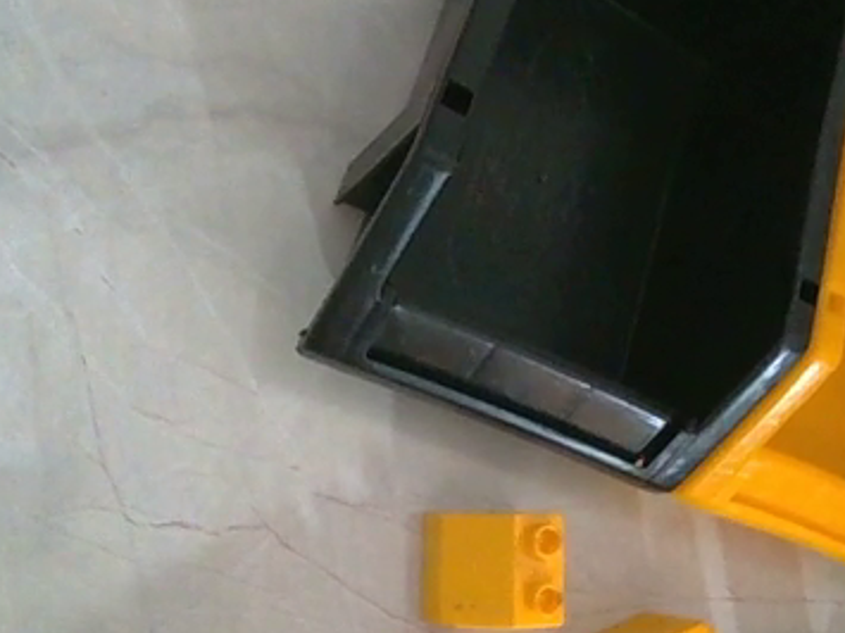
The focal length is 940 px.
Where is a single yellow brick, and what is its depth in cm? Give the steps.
Pixel: (498, 569)
Edges: (422, 571), (565, 571)
Apparent size = 565 − 422 = 143 px
Physical size ≈ 4.1 cm
Distance = focal length × physical size / apparent size = 940 × 4.1 / 143 = 27.0 cm
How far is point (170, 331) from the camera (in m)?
0.249
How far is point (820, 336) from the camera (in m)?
0.258
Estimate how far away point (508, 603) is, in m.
0.256
